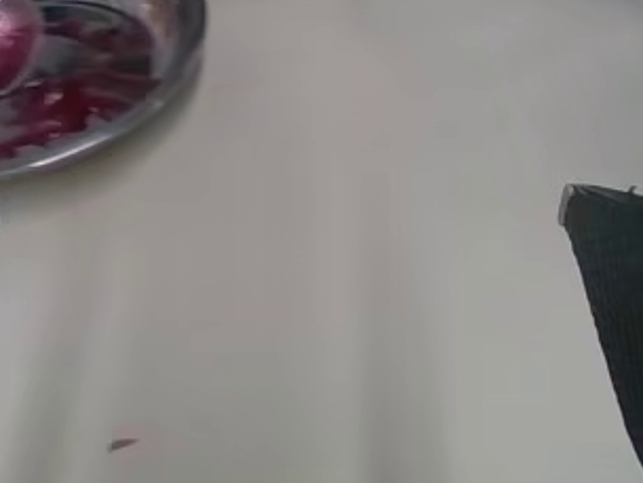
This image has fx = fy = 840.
**Question:** From this vantage point, how far off is the surface at (273, 321) (inches)? Format: JSON
**Answer:** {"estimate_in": 9.3}

**Question:** Relative to the camera, is the surface at (631, 91) farther off than the surface at (131, 298)? Format: JSON
**Answer:** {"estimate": true}

**Question:** is the camera less than 17 inches away from the surface at (376, 437)
Format: JSON
**Answer:** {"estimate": true}

